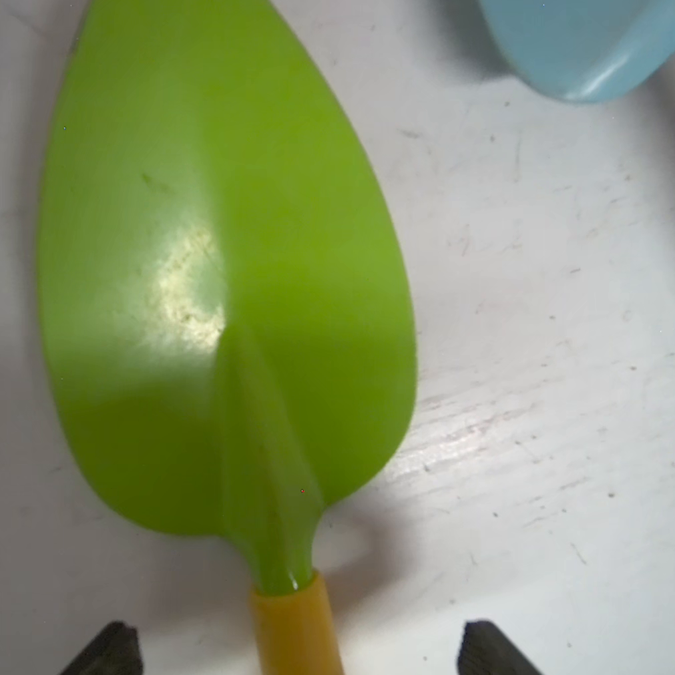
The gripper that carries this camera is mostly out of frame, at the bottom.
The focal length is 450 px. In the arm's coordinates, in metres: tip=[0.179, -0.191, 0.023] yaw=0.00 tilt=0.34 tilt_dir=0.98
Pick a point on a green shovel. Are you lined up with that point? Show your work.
Green shovel: pixel (223, 272)
Spot straight below the gripper: (302, 639)
Offset right in the picture ≈ -0.014 m
Offset up in the picture ≈ 0.071 m
Picture right, in the arm's axes = (cos(yaw), sin(yaw)) = (cos(0.00), sin(0.00)) = (1.000, 0.000)
Picture up, in the arm's axes = (-sin(yaw), cos(yaw)) = (0.000, 1.000)
Move = offset right × picture right + offset up × picture up = -0.014 × (1.000, 0.000) + 0.071 × (0.000, 1.000) = (-0.014, 0.071) m
Goal = tip + move = (0.179, -0.191) + (-0.014, 0.071) = (0.165, -0.120) m
Distance to move = √((-0.014)² + 0.071²) = 0.072 m
Lined up (within 0.02 m)? 0.072 ≥ 0.02, so no
